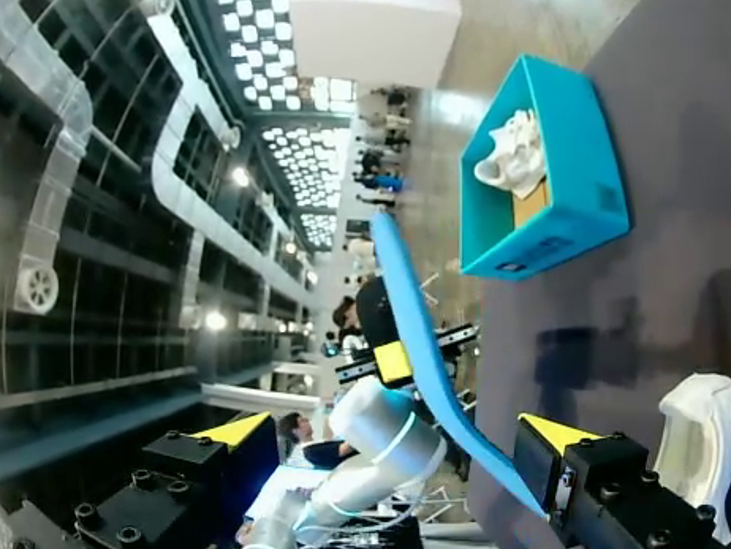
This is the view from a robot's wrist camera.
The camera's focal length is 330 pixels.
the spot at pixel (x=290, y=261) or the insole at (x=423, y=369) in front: The insole at (x=423, y=369)
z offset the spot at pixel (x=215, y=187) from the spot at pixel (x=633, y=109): 6.04 meters
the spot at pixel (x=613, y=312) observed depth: 0.38 meters
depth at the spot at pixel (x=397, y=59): 4.79 meters
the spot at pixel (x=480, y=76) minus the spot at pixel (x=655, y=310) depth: 2.87 meters
